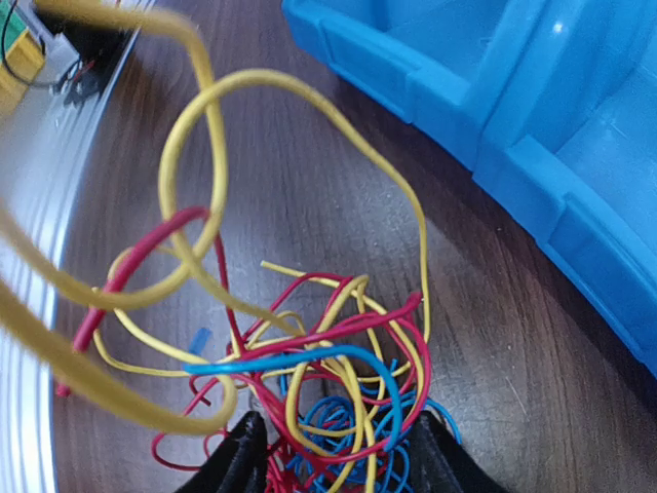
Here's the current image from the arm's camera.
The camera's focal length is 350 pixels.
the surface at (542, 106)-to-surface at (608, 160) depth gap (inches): 2.0
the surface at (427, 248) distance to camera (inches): 6.4
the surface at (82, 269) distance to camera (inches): 8.0
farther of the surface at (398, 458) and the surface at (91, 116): surface at (91, 116)
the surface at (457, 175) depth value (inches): 6.9
